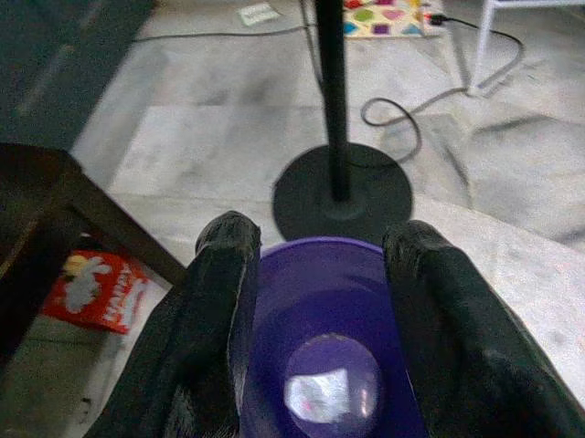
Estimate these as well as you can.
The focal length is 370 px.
depth to point [282, 81] ... 98.8 cm.
point [421, 26] observed depth ... 101.3 cm.
camera depth of point [483, 67] ... 91.8 cm.
farther from viewpoint point [199, 124] vs point [210, 306] ... Point [199, 124].
distance camera to point [418, 80] ... 92.7 cm.
point [288, 283] camera distance ... 47.6 cm.
